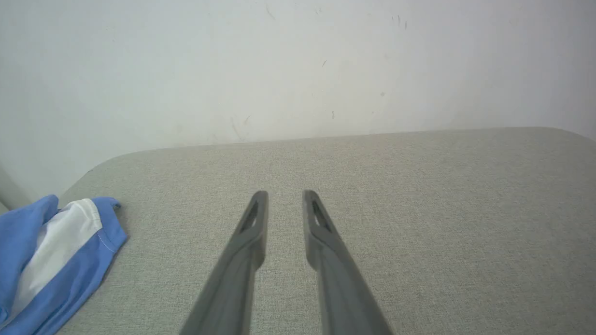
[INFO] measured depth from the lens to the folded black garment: Not in view
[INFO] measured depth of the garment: 23 cm
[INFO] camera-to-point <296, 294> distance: 22 cm
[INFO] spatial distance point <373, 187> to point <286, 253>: 15 cm
